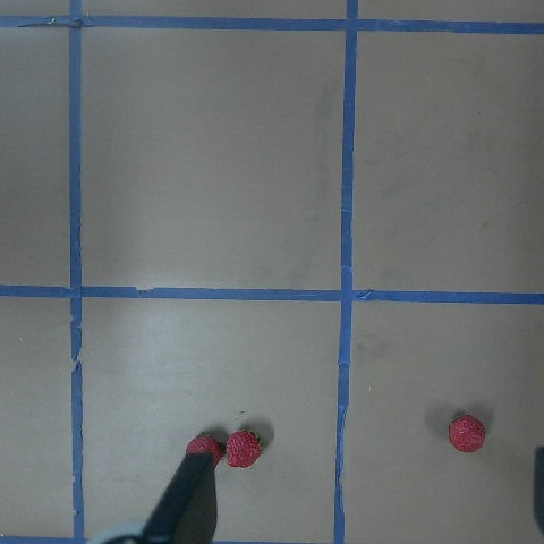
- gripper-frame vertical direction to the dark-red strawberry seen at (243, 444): down
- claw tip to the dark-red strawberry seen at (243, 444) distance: 320 mm
